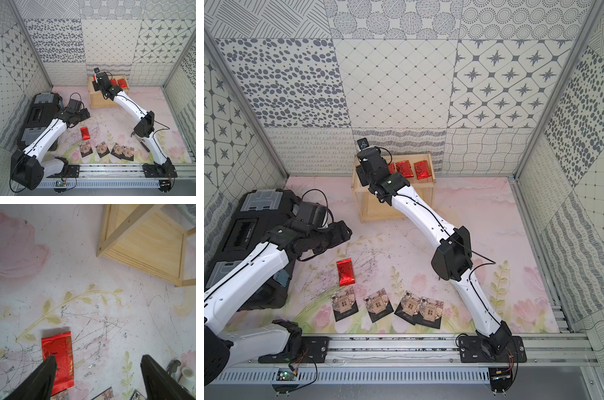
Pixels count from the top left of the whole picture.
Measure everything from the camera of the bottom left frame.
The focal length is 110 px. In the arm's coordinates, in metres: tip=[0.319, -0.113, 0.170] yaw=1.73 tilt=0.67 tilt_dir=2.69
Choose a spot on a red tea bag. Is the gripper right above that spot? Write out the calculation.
Red tea bag: pixel (62, 349)
Where the gripper would land: (69, 329)
Offset right in the picture ≈ -0.012 m
Offset up in the picture ≈ -0.033 m
Picture right, in the arm's axes = (cos(yaw), sin(yaw)) = (cos(1.73), sin(1.73)) = (-0.159, 0.987)
Picture up, in the arm's axes = (-sin(yaw), cos(yaw)) = (-0.987, -0.159)
Move = offset right × picture right + offset up × picture up = -0.012 × (-0.159, 0.987) + (-0.033) × (-0.987, -0.159) = (0.034, -0.007) m
Target = tip + move = (0.319, -0.113) + (0.034, -0.007) = (0.353, -0.120) m
Length of the move = √(0.034² + (-0.007)²) = 0.035 m
Lined up (within 0.02 m)? 0.035 ≥ 0.02, so no
